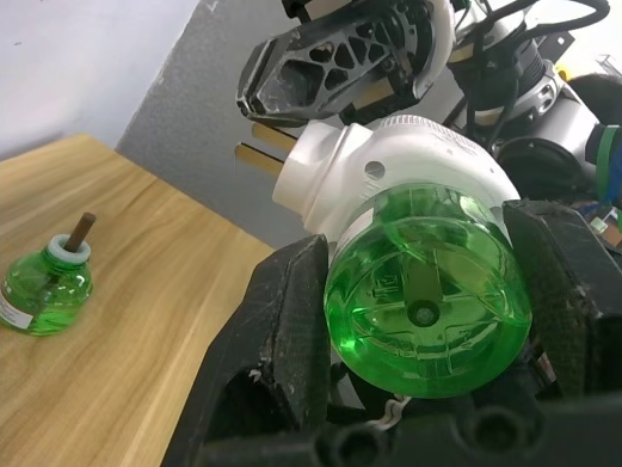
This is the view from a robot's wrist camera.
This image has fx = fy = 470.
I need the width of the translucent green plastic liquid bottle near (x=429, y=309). About 4 centimeters
